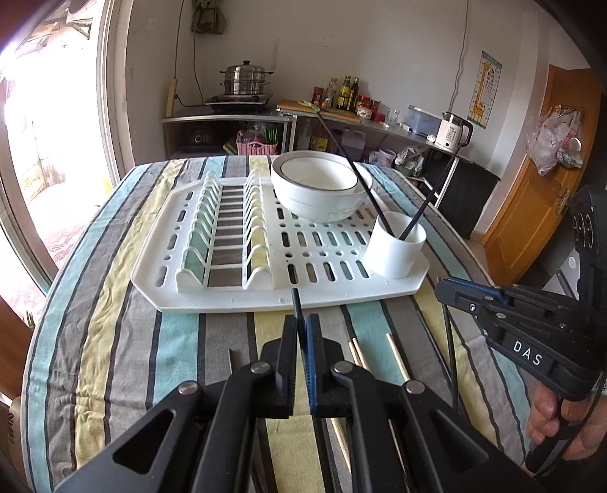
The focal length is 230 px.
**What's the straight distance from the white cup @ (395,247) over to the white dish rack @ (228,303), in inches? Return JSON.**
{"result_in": 7.6}

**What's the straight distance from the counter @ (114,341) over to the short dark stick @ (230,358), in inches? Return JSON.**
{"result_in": 5.3}

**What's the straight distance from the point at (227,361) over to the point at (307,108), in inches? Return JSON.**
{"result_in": 48.3}

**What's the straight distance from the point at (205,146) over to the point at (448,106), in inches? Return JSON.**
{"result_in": 68.2}

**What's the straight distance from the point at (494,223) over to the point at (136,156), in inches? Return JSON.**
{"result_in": 106.0}

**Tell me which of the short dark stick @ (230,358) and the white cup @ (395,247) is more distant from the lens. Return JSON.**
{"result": "white cup"}

